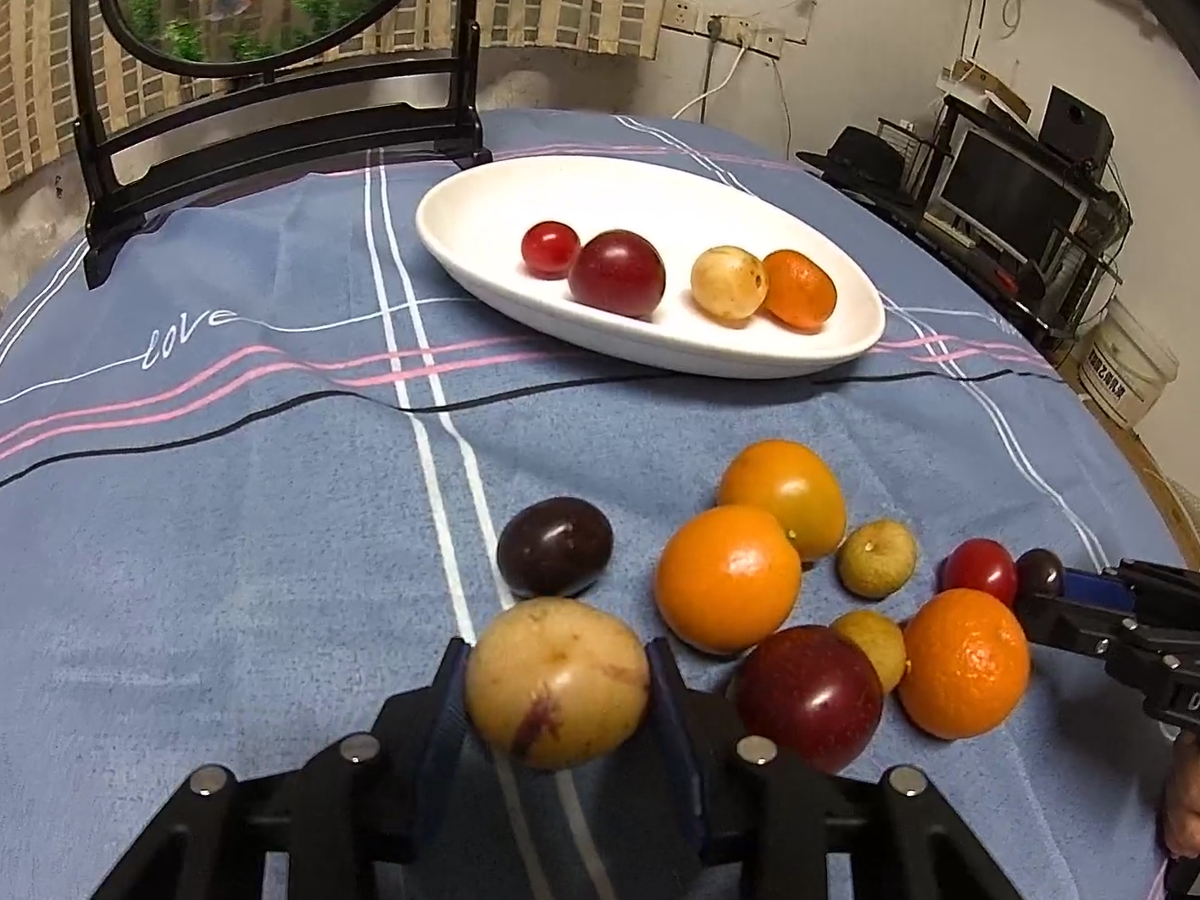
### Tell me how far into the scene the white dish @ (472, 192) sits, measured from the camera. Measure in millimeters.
265 mm.

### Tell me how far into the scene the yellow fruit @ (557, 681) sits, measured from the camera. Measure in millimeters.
97 mm.

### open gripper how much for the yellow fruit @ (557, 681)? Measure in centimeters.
3.8 cm.

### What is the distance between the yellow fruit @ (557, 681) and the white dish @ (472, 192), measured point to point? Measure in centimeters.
28.6 cm.

